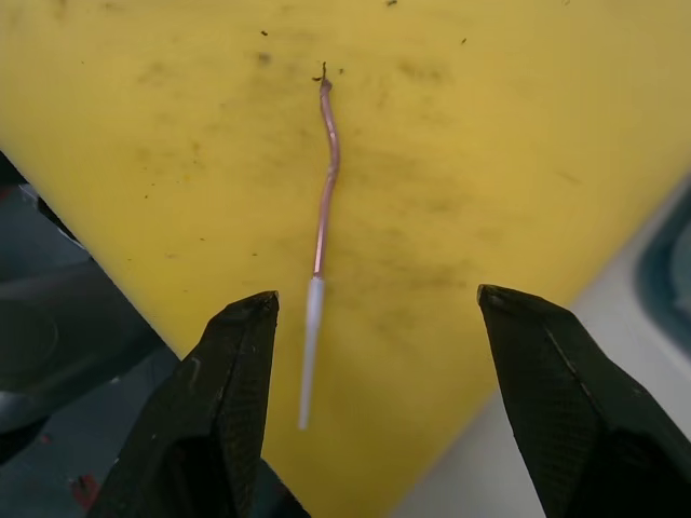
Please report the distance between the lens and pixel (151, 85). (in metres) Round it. The depth is 0.15 metres.
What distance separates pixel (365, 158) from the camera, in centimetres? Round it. Depth: 15 centimetres.
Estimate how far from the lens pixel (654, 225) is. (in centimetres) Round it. 16 centimetres.
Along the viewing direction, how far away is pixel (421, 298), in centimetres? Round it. 14 centimetres or so.
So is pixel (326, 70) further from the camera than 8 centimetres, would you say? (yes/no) Yes
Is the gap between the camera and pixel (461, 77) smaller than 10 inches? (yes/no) Yes
